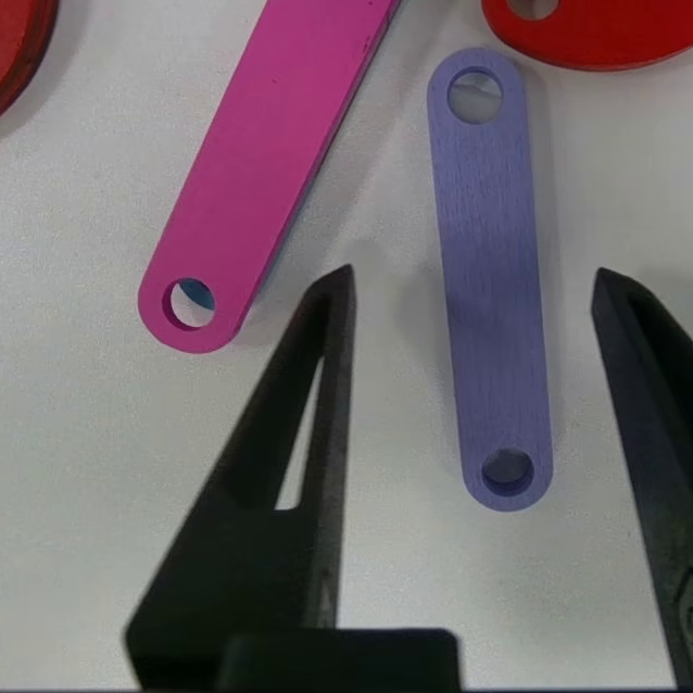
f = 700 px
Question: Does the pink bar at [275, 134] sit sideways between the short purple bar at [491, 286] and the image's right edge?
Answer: no

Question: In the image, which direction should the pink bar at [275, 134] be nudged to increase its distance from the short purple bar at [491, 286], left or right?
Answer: left

